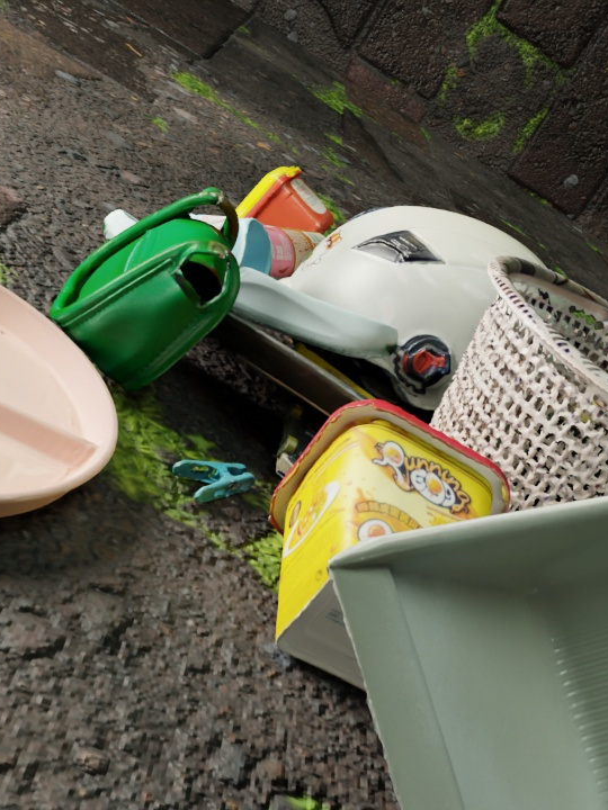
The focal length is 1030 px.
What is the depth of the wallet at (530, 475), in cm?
90.1
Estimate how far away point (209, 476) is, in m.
0.606
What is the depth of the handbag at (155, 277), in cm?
65.9
